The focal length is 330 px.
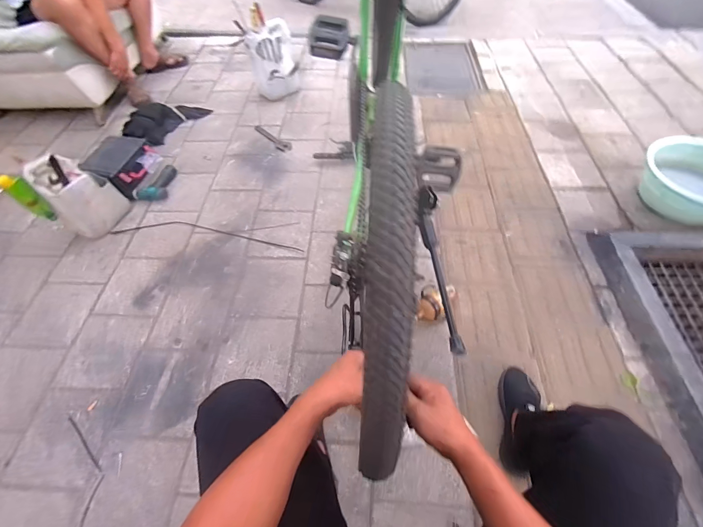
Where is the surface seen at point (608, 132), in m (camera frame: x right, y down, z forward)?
(1.226, -0.622, 1.562)

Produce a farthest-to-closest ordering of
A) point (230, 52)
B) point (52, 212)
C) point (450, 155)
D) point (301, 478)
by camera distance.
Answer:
point (230, 52), point (52, 212), point (450, 155), point (301, 478)

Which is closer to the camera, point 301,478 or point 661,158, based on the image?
point 301,478

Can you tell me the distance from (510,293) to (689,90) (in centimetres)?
147.8

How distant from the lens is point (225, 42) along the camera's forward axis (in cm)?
234.2

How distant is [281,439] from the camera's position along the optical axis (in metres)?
0.425

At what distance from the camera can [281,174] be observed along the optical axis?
1.509 meters

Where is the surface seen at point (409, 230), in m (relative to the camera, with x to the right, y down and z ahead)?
(0.056, -0.032, 0.315)

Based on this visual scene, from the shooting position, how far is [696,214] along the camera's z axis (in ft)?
3.914

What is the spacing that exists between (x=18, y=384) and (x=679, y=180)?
2.412 meters

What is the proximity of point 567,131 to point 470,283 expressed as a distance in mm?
1081

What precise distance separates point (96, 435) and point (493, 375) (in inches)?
45.37

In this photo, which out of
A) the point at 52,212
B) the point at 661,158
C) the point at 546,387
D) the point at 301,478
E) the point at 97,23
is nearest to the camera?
the point at 301,478

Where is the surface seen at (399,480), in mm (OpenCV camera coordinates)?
(123, 555, 838)

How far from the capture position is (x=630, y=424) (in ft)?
1.534

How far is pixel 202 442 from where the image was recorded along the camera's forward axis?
477 millimetres

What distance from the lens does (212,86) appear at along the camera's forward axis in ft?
6.388

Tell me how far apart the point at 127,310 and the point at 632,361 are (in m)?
1.635

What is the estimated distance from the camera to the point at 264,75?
5.803ft

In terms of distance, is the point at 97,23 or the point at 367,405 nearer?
the point at 367,405

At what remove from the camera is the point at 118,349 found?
1.053m

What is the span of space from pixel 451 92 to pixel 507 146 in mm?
529

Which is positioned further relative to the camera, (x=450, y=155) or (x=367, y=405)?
(x=450, y=155)
